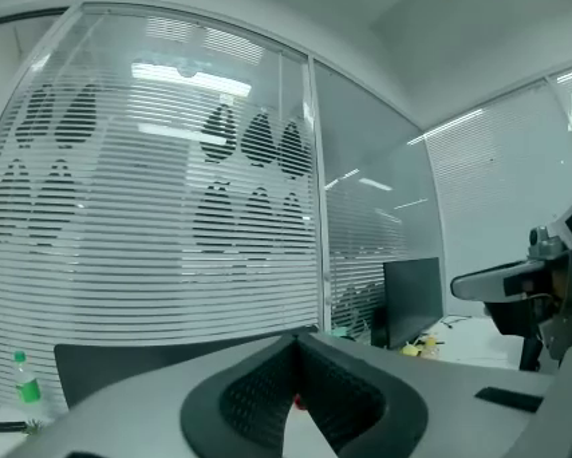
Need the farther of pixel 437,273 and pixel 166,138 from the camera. Pixel 437,273.
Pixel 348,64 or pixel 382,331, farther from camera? Pixel 348,64.
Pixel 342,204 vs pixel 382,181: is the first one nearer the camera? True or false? True.
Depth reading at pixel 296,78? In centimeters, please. About 88.1 cm.
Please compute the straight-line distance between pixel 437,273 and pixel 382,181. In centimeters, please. About 60.5 cm.
